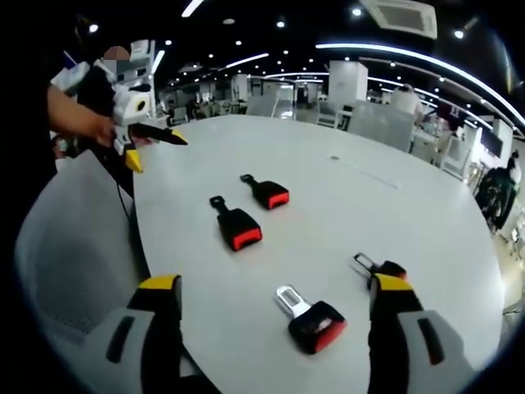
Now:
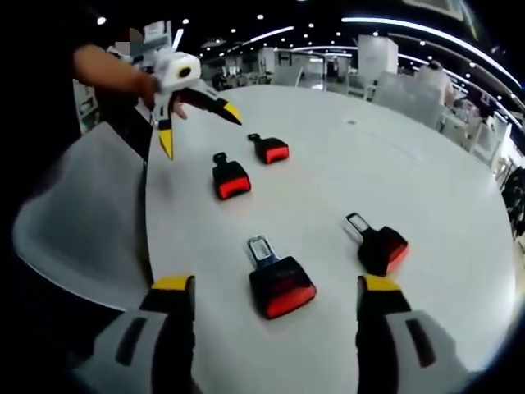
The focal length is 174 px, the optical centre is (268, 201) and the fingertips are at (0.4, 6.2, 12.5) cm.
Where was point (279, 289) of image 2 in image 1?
[319, 331]
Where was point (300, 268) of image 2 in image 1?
[333, 309]
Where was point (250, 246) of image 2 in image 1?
[279, 296]
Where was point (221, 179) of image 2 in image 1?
[232, 230]
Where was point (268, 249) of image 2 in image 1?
[297, 296]
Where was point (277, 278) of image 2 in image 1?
[315, 322]
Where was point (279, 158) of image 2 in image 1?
[280, 203]
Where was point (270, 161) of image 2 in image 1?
[272, 206]
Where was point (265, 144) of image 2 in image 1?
[264, 189]
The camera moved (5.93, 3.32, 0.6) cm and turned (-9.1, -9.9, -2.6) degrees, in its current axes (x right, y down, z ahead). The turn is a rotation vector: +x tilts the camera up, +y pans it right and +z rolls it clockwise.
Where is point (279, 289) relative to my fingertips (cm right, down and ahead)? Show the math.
In image 1: (319, 331)
Lens distortion: too large to triangulate
Depth by eye ≈ 12.5 cm
Right of the camera ≈ 0.9 cm
Down from the camera ≈ 7.0 cm
From the fingertips = (right, down, depth) - fingertips = (0.9, 7.0, 12.5) - (0.4, 6.2, 12.5) = (0.5, 0.8, 0.0) cm
If I closed now, would that point be between the fingertips? yes
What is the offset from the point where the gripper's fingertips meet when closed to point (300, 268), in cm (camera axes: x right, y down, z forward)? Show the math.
In image 1: (333, 309)
Lens distortion: too large to triangulate
Depth by eye ≈ 13.8 cm
Right of the camera ≈ 2.7 cm
Down from the camera ≈ 5.6 cm
From the fingertips = (right, down, depth) - fingertips = (2.7, 5.6, 13.8) - (0.4, 6.2, 12.5) = (2.3, -0.6, 1.3) cm
If I closed now, would that point be between the fingertips? maybe
